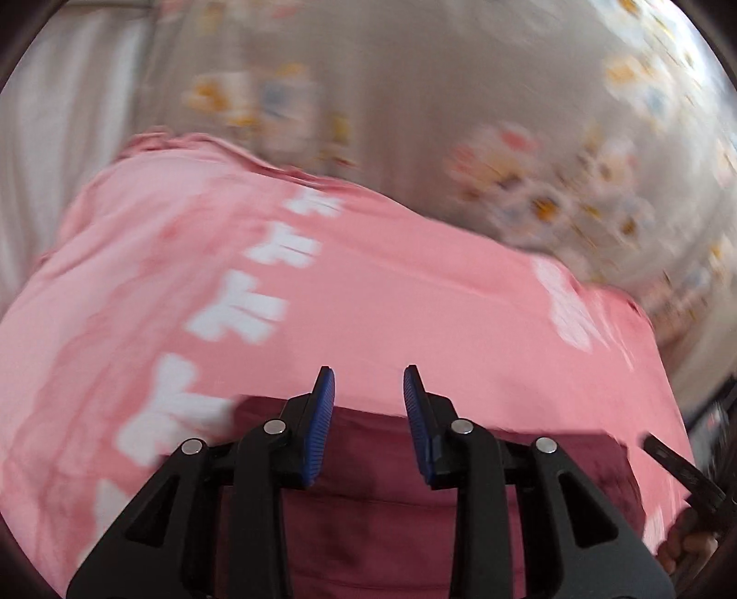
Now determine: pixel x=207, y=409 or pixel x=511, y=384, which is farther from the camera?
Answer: My answer is pixel x=511, y=384.
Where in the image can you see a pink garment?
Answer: x=392, y=295
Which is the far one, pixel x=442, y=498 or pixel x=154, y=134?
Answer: Farther: pixel x=154, y=134
